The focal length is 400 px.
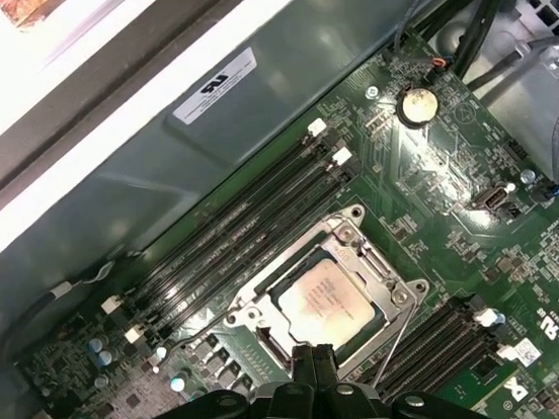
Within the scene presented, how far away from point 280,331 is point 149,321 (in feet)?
0.241

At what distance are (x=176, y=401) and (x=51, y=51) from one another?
233 mm

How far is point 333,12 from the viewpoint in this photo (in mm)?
140

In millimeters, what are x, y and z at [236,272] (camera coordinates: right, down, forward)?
(-24, 36, 229)

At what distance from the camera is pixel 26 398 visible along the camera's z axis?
0.222 metres

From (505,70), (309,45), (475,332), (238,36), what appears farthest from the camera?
(505,70)

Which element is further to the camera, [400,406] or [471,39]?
[471,39]

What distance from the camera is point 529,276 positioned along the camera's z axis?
0.224 meters

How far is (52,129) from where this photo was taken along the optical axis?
8.3 centimetres

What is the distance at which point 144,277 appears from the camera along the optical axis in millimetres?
232

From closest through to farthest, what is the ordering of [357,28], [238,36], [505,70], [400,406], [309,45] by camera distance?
[238,36] → [400,406] → [309,45] → [357,28] → [505,70]

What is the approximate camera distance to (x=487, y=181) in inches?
8.90

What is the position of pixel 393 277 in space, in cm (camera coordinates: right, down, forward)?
(6.3, 3.8, 22.2)

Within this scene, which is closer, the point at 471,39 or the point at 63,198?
the point at 63,198

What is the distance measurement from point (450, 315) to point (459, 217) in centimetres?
5.5

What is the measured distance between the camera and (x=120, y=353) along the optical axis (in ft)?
0.770

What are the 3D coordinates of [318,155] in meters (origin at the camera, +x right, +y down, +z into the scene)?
(0.022, -0.030, 0.224)

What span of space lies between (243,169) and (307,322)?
0.093 metres

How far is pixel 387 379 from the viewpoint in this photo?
0.223 meters

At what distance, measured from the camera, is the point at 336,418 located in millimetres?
99

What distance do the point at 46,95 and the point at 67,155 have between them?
13 millimetres

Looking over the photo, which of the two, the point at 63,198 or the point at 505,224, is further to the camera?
the point at 505,224

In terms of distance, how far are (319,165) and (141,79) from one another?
0.152 m
